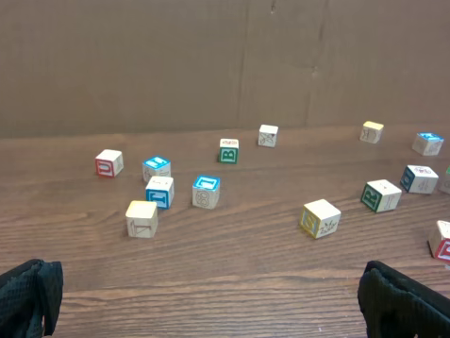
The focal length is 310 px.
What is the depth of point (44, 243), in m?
0.342
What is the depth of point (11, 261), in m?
0.318
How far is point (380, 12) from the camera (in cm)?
56.5
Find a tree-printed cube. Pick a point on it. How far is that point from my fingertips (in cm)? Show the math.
Where the fingertips would meet: pixel (194, 277), depth ≈ 9.5 cm
Tree-printed cube: pixel (380, 196), depth ≈ 38.5 cm
Ahead = object depth - fingertip depth = 38.5 - 9.5 = 29.0 cm
Right of the fingertips ≈ 23.2 cm
Down from the fingertips ≈ 0.2 cm
Distance = √(ahead² + right² + down²) = √(29.0² + 23.2² + 0.2²) = 37.1 cm
